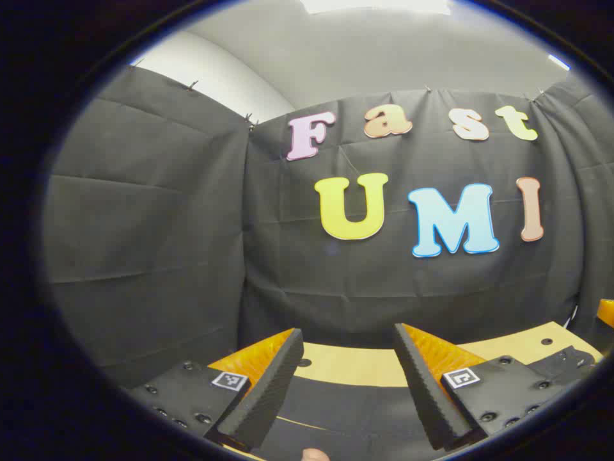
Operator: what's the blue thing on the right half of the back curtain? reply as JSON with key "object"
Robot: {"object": "letter M"}
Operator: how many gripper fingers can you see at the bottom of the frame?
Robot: There are two gripper fingers.
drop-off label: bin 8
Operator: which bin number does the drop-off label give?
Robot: The label gives bin 8.
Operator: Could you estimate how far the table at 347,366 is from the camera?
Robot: 50.8 cm
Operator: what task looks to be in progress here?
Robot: No clear task is visible; the gripper is just open with nothing held between its fingers.
